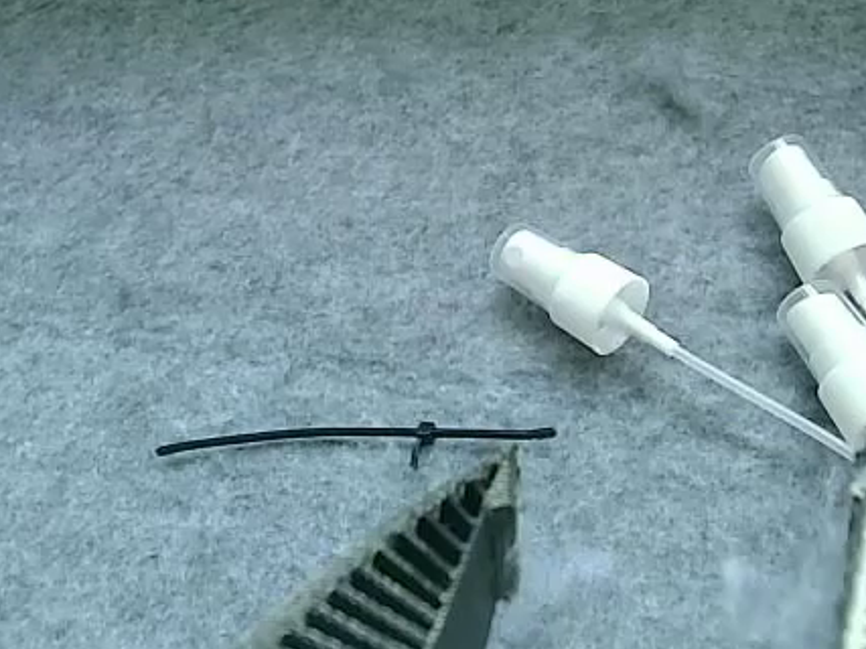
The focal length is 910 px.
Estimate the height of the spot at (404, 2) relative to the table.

Relative to the table, the height of the spot at (404, 2) is 0.0 centimetres.

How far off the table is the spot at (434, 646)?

Measured up from the table, the spot at (434, 646) is at 11.6 centimetres.

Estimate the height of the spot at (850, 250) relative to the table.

Relative to the table, the height of the spot at (850, 250) is 2.1 centimetres.

